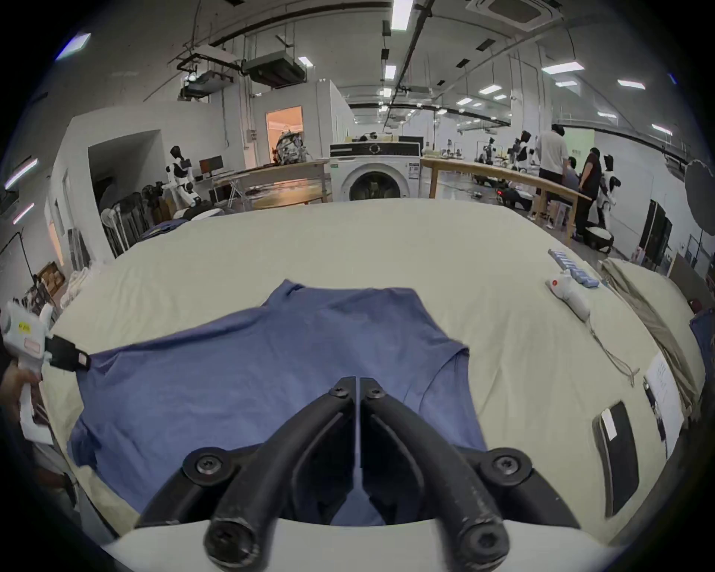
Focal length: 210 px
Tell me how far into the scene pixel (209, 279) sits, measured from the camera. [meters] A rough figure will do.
0.41 m
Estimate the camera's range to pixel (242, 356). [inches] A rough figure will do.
10 in
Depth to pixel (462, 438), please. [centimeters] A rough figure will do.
15 cm
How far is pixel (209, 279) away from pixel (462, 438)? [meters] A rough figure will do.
0.54 m
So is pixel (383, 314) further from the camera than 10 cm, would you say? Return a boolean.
True
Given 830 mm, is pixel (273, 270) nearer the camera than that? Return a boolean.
True
